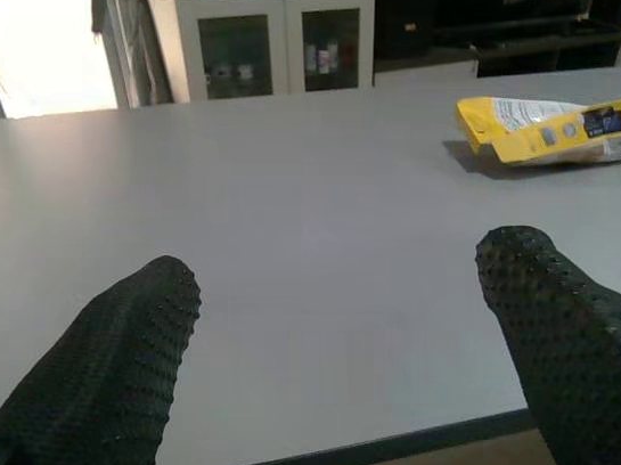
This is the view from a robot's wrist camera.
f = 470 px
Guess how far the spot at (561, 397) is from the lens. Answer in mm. roughly 71 millimetres
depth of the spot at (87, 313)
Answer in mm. roughly 73 millimetres
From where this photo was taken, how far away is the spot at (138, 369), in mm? roughly 70 millimetres
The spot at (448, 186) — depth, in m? roughly 0.388 metres
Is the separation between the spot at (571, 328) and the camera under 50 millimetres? no
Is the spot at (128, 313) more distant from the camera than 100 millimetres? no
